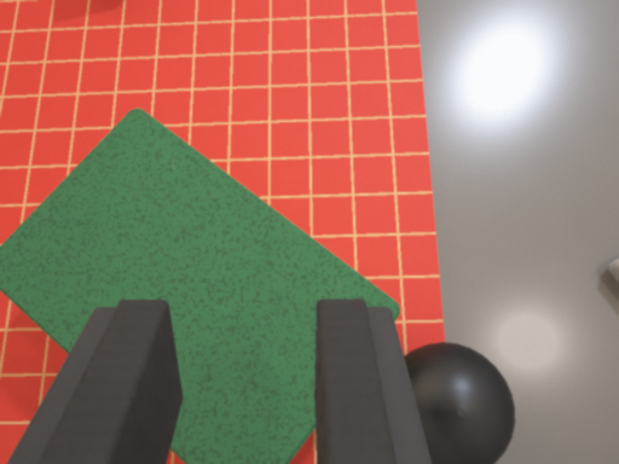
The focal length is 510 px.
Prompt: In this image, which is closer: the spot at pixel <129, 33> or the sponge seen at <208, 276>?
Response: the sponge seen at <208, 276>

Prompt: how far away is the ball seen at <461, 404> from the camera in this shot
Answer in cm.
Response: 14.0 centimetres

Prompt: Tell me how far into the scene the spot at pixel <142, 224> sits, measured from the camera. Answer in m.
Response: 0.162 metres

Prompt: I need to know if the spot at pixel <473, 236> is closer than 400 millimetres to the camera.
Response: yes

